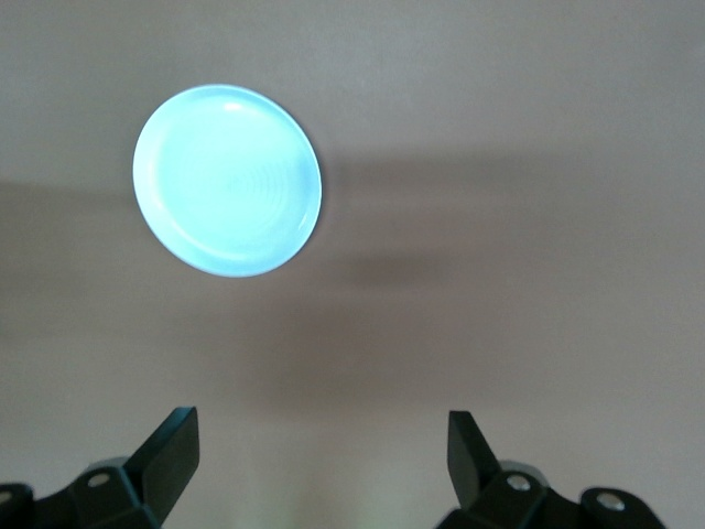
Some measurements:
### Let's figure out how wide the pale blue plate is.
7.3 inches.

